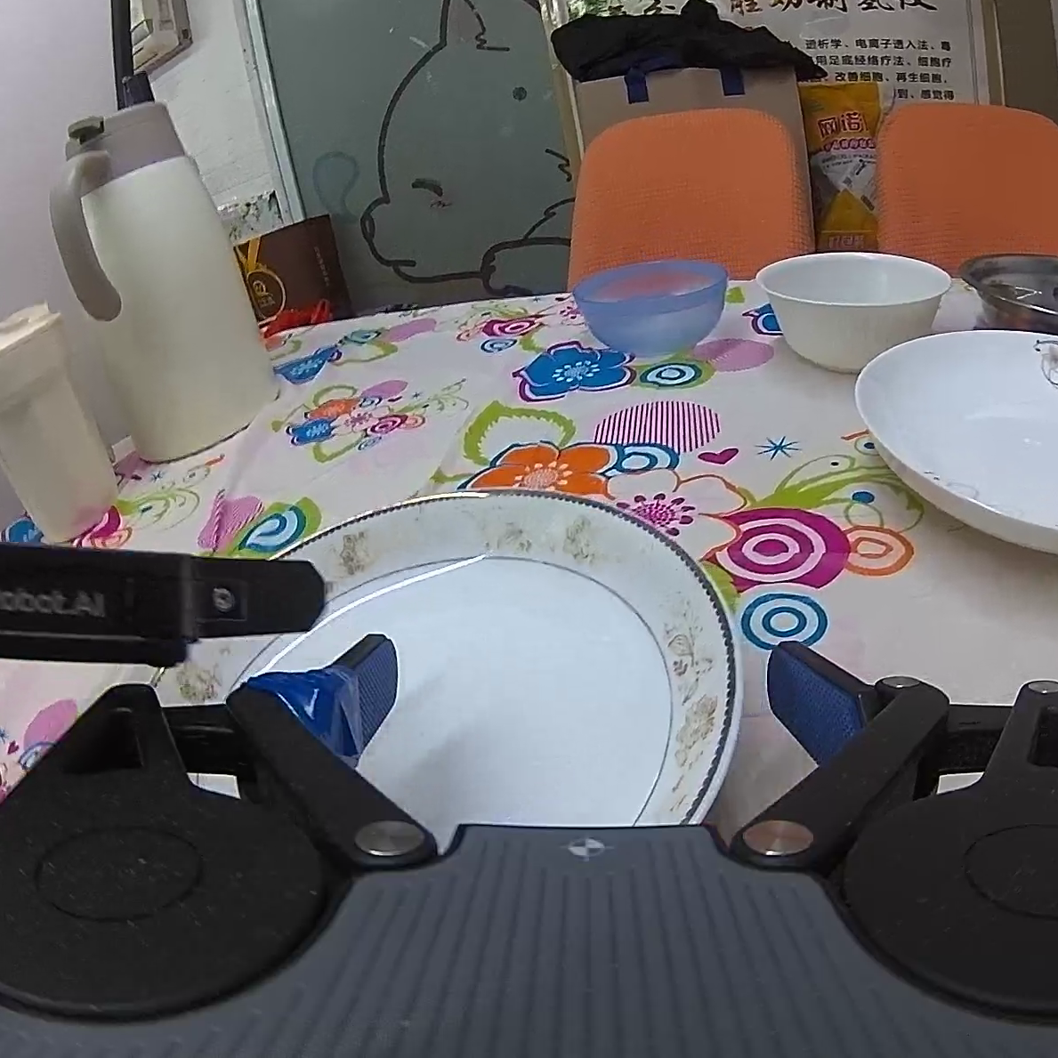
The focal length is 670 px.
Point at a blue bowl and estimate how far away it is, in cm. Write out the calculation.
Position in the image: (648, 316)
Endpoints: (583, 317), (725, 300)
Size in pixels = √((725 - 583)² + (317 - 300)²) = 143 px
Physical size ≈ 8.6 cm
Distance from the camera = focal length · physical size / size in pixels = 670 · 8.6 / 143 = 40.3 cm
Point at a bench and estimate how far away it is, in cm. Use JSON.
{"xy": [901, 641], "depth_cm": 18.4}
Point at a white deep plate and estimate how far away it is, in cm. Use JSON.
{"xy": [1044, 436], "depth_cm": 26.1}
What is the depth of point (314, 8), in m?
1.31
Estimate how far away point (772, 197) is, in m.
0.83
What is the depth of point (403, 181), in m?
1.54
